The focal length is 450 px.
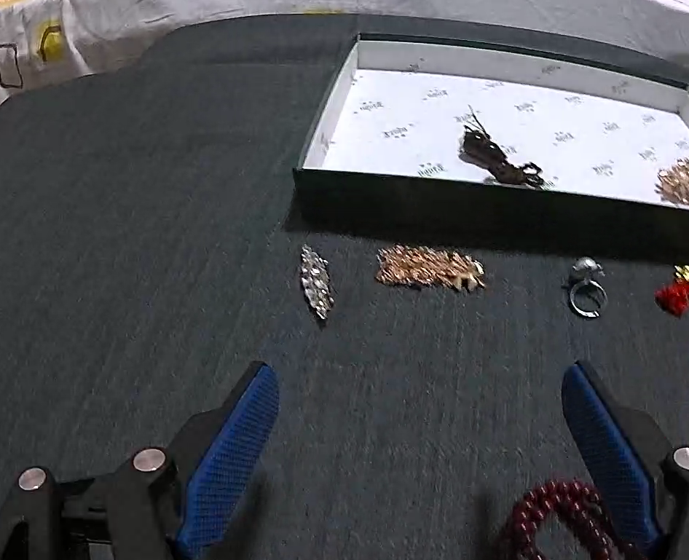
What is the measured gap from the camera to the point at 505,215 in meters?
0.214

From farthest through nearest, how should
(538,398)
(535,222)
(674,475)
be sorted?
1. (535,222)
2. (538,398)
3. (674,475)

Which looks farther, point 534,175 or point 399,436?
point 534,175

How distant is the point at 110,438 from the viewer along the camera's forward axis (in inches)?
6.53

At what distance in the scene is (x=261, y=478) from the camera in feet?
0.513

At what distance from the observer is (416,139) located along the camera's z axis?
0.288 meters

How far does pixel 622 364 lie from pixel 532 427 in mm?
57

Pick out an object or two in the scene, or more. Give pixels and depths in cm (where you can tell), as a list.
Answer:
- silver brooch (315, 282): 20.8 cm
- dark corded pendant (497, 159): 26.0 cm
- shallow dark box (537, 218): 21.2 cm
- ring (586, 288)
- gold pearl brooch (683, 182): 23.6 cm
- dark cloth (93, 257): 23.3 cm

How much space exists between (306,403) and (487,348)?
0.081 metres

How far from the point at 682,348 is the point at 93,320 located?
298 millimetres

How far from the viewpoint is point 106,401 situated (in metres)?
0.177

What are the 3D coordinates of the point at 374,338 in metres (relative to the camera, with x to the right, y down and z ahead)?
(0.013, 0.026, 0.194)

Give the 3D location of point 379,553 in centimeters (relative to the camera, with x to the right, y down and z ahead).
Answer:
(0.8, 9.6, 13.6)

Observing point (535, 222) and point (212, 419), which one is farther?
point (535, 222)

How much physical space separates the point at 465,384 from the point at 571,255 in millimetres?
100

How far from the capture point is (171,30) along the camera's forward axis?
0.589 metres

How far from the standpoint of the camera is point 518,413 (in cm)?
16.7

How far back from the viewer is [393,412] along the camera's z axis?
0.171m
